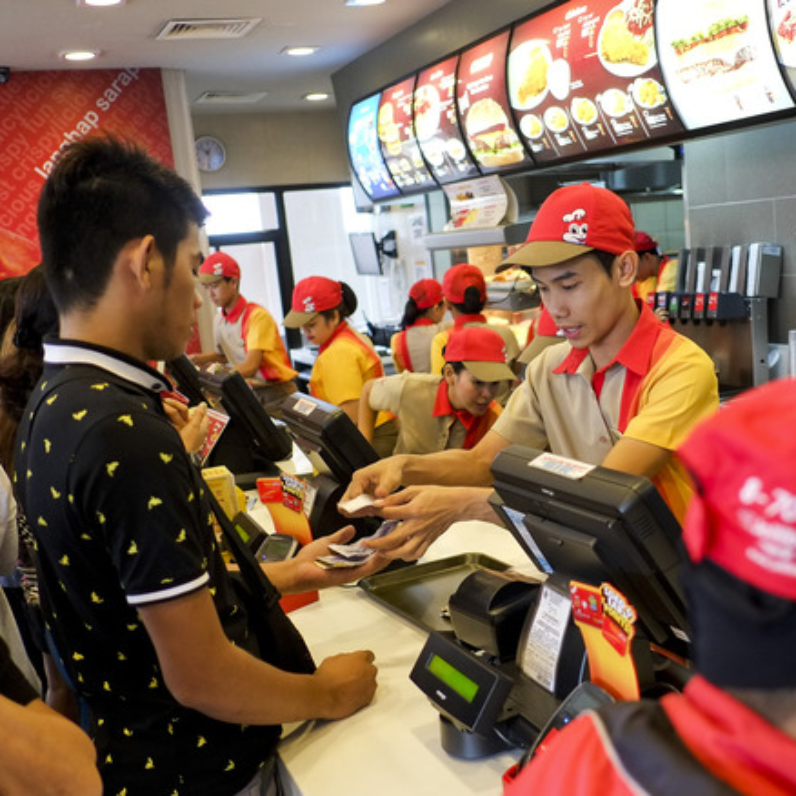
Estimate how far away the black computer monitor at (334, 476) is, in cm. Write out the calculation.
Opposite edges: (318, 399), (358, 538)
Actual size ~ 34.9 cm
Size in the image = sqrt((358 - 318)**2 + (538 - 399)**2) = 145 px
Focal length ~ 1000 px
Depth = focal length * actual size / size in the image = 1000 * 34.9 / 145 = 240.7 cm
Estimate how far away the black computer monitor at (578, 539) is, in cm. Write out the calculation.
Opposite edges: (503, 452), (687, 657)
Actual size ~ 35.5 cm
Size in the image = sqrt((687 - 503)**2 + (657 - 452)**2) = 275 px
Depth = focal length * actual size / size in the image = 1000 * 35.5 / 275 = 129.1 cm
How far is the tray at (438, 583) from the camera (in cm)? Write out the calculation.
Opposite edges: (368, 597), (510, 567)
Actual size ~ 34.7 cm
Size in the image = sqrt((510 - 368)**2 + (597 - 567)**2) = 145 px
Depth = focal length * actual size / size in the image = 1000 * 34.7 / 145 = 239.3 cm
